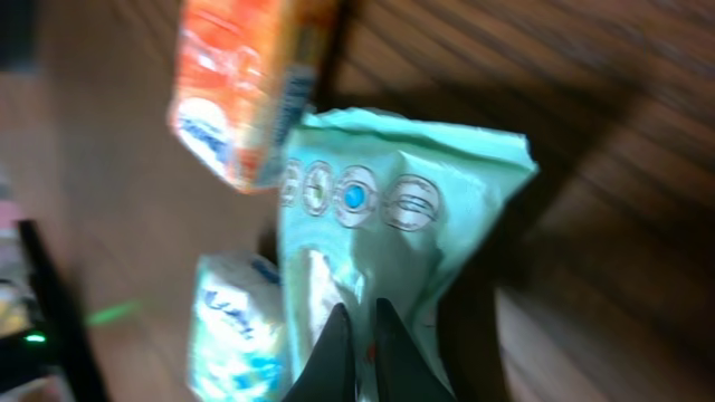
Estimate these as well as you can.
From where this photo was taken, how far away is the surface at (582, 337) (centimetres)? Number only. 8.7
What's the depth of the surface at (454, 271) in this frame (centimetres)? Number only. 9.3
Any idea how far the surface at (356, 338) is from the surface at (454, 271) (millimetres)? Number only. 34
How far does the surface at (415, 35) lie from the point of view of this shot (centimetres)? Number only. 10.1
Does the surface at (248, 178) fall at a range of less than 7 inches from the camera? yes
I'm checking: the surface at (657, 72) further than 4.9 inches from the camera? no
